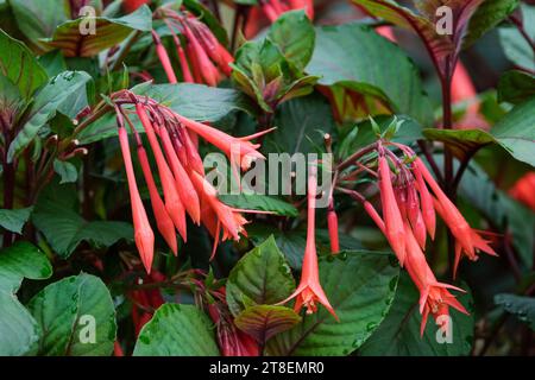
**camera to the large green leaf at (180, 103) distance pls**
Approximately 20.0 inches.

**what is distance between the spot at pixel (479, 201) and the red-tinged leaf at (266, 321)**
Approximately 9.3 inches.

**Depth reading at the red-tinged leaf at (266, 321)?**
Approximately 18.7 inches.

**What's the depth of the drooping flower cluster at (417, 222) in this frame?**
Approximately 18.8 inches.

